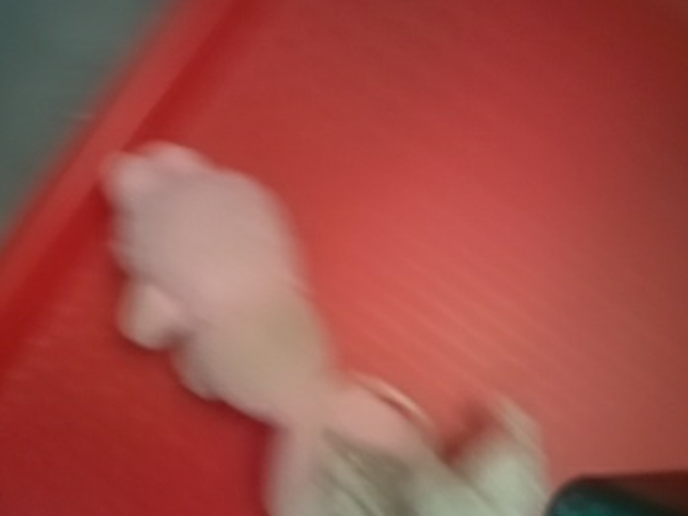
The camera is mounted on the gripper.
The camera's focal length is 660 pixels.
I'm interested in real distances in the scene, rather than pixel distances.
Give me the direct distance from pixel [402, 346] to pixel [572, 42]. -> Approx. 10.7 cm
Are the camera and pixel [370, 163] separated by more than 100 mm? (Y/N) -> Y
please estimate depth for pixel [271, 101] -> Approx. 19.5 cm
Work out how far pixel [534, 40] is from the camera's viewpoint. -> Approx. 20.7 cm
